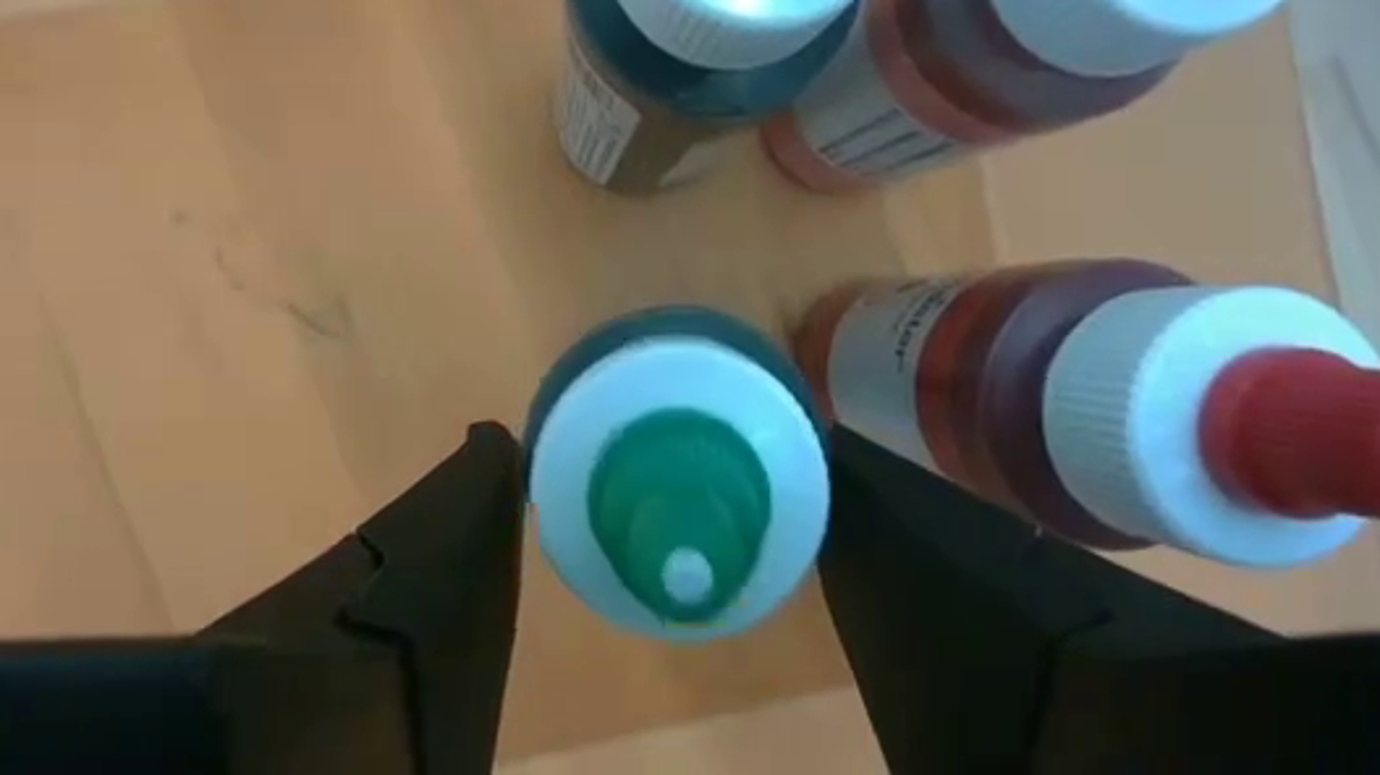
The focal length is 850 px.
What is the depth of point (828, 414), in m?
0.155
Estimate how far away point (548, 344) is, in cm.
17.0
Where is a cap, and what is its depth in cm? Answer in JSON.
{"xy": [1310, 420], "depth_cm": 7.0}
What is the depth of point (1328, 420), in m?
0.069
